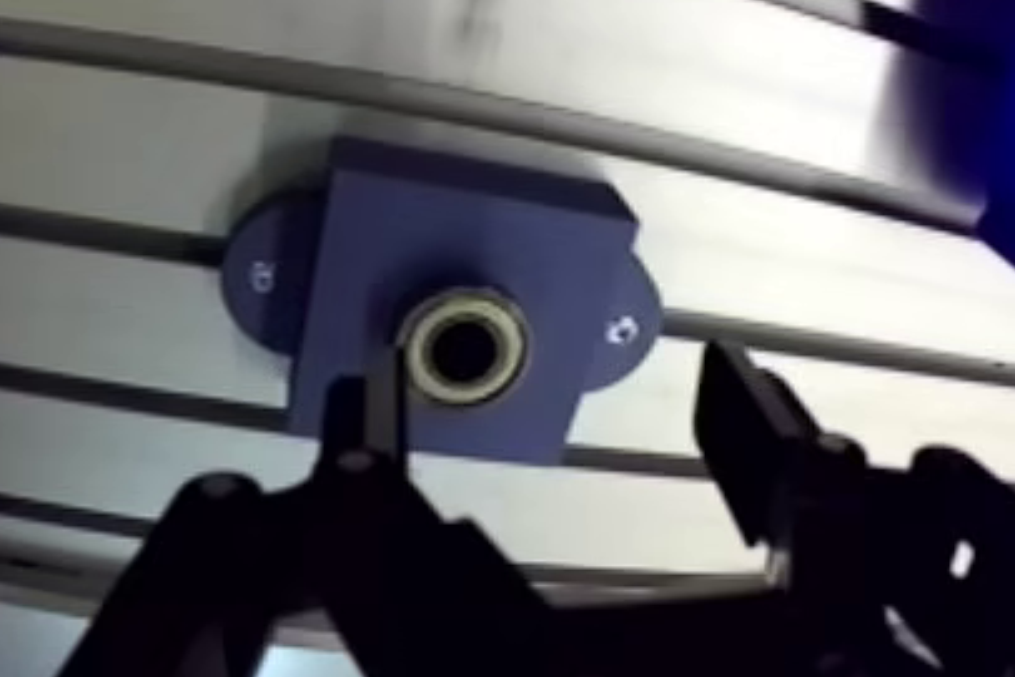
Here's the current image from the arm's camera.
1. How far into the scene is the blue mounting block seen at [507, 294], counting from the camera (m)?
Depth: 0.233 m.
